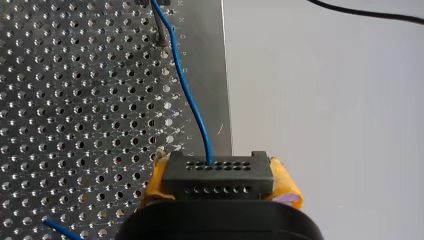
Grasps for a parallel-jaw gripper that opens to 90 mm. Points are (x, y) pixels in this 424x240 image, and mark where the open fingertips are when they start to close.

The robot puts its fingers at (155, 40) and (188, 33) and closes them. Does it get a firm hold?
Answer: Yes

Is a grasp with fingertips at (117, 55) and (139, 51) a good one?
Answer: No

